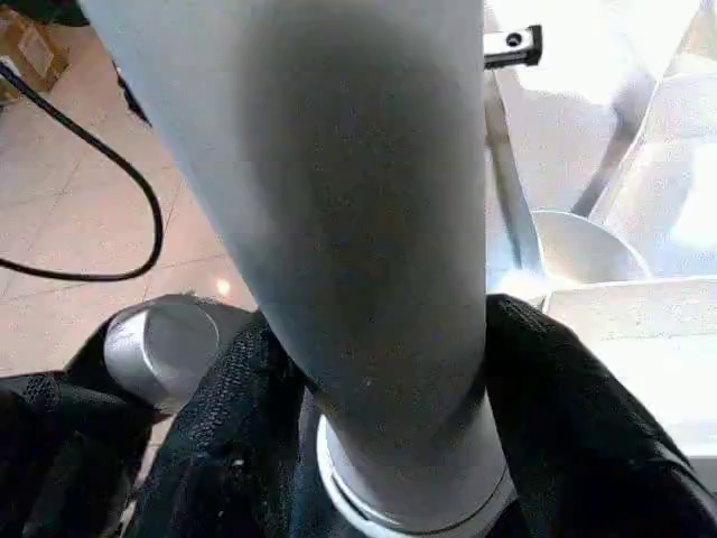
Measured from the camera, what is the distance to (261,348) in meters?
0.081

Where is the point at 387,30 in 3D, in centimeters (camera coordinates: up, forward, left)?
(2.3, 4.2, -0.3)

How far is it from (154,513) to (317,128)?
0.180 feet

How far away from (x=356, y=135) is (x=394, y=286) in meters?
0.023

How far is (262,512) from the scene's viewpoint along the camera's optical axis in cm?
6.9

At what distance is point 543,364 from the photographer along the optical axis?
0.076 metres

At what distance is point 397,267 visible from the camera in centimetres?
6.0

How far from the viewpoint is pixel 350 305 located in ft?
0.210

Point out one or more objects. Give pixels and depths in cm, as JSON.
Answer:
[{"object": "leg", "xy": [335, 224], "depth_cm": 5.5}]

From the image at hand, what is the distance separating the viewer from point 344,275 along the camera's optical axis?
6.0 cm

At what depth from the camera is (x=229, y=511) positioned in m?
0.062

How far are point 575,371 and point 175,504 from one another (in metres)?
0.064

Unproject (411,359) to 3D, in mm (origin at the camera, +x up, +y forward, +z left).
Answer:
(-14, 73, -9)

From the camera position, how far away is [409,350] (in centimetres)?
7.1

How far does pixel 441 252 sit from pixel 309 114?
0.027m
